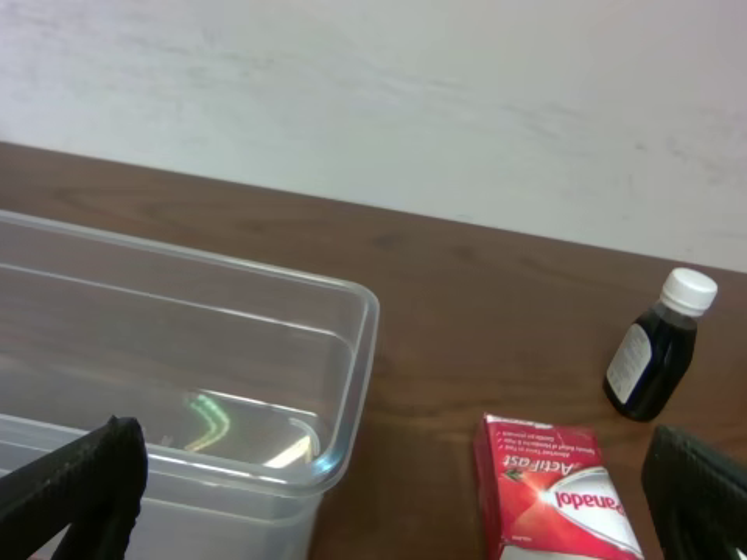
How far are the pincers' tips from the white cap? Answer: 30.3 cm
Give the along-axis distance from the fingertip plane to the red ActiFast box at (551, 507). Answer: 10.7 cm
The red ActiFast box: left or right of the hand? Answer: right
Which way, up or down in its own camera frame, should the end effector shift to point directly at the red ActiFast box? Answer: down
